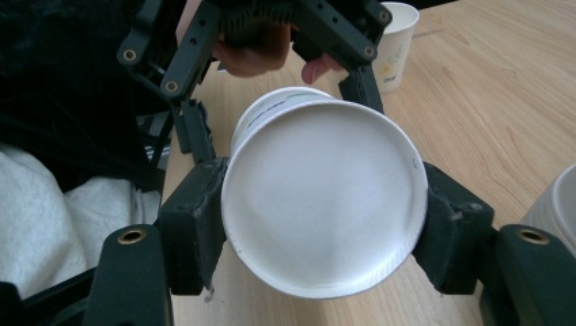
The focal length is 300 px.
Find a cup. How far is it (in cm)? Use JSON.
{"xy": [325, 200], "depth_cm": 8.2}
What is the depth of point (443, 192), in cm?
7.9
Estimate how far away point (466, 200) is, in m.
0.075
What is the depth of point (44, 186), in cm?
24.9
